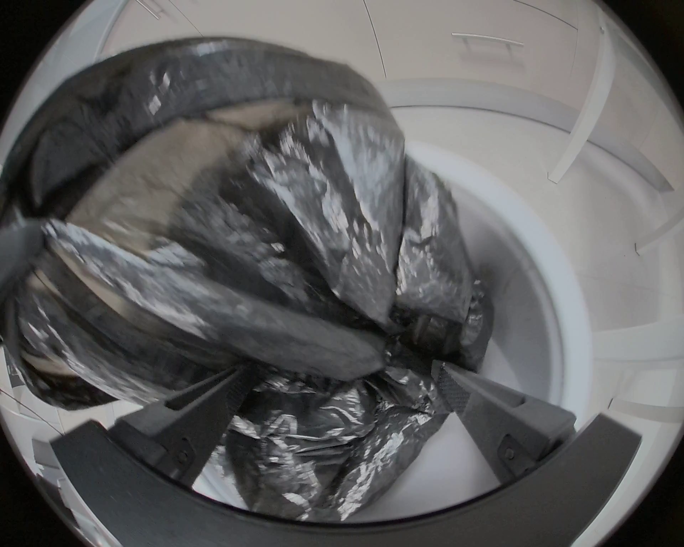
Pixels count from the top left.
Q: Which is the more distant of pixel (507,242) and pixel (413,149)?
A: Pixel (413,149).
Q: Can you tell how far pixel (435,113) is from the camera, in centimetres?
A: About 37.3 centimetres.
Q: From this vantage point, how far off is pixel (496,280), in centimetres?
A: About 24.0 centimetres.
Q: I want to know how far pixel (507,242) is from pixel (496,280). In centimetres, please.
A: About 6.6 centimetres.
